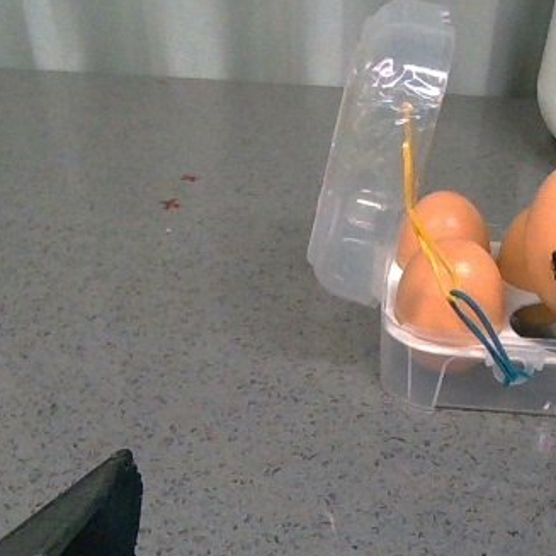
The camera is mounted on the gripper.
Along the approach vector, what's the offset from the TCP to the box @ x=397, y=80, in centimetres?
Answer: Roughly 13 cm.
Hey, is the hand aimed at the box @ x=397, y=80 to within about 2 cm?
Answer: Nope.
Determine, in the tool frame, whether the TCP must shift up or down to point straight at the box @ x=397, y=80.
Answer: Up.
